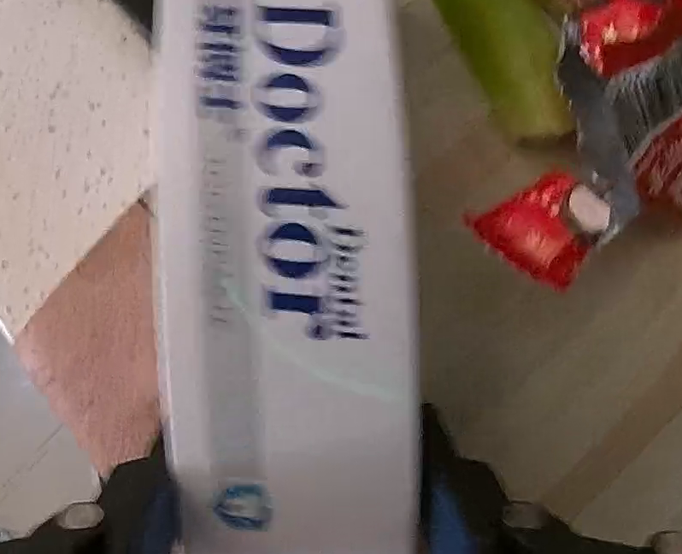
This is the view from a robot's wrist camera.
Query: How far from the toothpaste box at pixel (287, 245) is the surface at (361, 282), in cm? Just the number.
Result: 1.4
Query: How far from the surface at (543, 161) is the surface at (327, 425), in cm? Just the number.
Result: 8.7
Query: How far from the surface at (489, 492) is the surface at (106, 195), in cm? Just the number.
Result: 12.2
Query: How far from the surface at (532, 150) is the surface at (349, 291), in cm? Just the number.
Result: 7.1
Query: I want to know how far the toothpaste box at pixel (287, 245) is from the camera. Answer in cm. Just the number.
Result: 9.0
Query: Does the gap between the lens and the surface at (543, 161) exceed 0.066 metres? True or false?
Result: true
